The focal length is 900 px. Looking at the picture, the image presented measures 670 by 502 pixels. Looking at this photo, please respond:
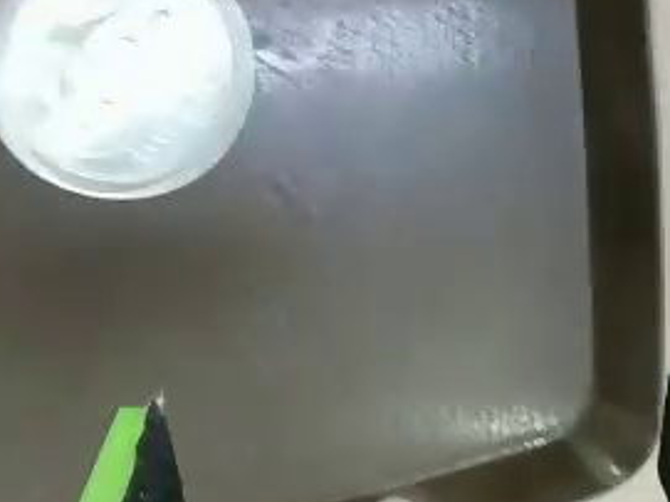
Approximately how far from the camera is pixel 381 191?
31.7cm

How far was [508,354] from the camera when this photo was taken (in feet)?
1.144

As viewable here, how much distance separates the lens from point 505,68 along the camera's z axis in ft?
1.049

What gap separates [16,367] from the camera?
0.295 m

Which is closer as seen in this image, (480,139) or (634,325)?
(480,139)

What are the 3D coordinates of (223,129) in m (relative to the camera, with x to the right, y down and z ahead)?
(-0.022, -0.024, 0.178)

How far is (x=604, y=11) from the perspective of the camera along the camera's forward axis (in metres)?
0.319

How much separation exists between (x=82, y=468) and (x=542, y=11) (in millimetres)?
238

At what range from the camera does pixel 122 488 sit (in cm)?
11.7

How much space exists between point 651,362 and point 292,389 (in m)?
0.145

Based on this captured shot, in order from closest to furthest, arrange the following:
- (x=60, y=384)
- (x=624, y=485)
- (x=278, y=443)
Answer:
(x=60, y=384) < (x=278, y=443) < (x=624, y=485)

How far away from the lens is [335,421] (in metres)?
0.334

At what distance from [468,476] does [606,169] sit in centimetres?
13.5

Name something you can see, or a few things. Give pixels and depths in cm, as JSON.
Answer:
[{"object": "brown tray", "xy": [401, 280], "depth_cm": 32.7}]

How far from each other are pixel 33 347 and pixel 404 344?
13.4 cm

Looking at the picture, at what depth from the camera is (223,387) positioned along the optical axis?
318 mm

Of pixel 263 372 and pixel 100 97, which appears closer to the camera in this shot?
pixel 100 97

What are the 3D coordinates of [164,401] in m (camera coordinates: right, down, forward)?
(-0.060, 0.054, 0.313)
